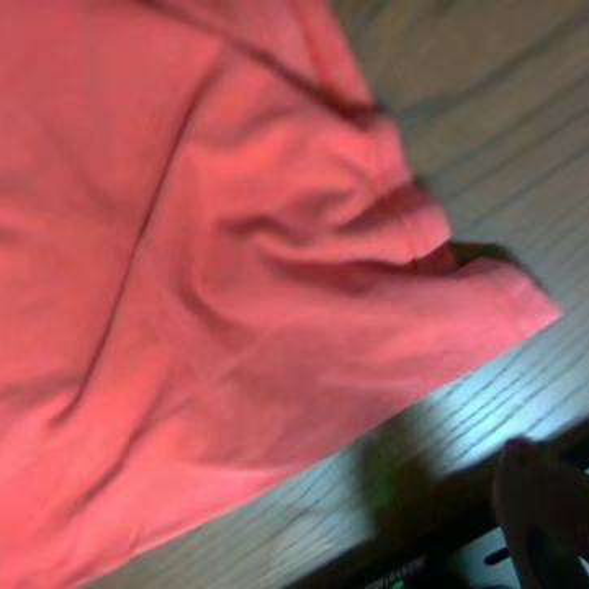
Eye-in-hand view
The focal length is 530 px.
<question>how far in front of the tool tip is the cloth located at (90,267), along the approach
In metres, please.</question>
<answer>Approx. 0.205 meters.</answer>
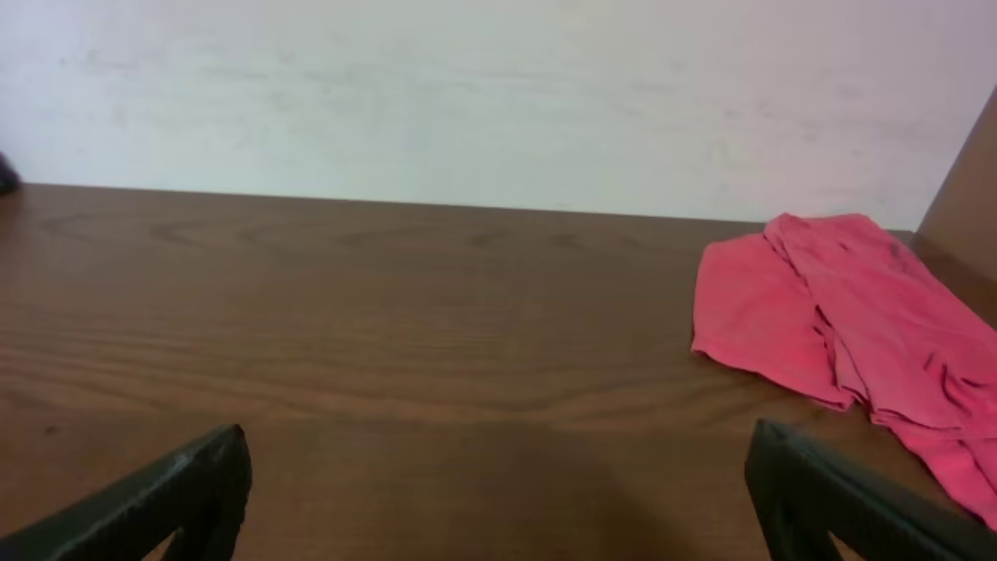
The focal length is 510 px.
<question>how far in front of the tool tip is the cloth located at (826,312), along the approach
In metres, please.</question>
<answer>Approx. 0.316 meters.</answer>
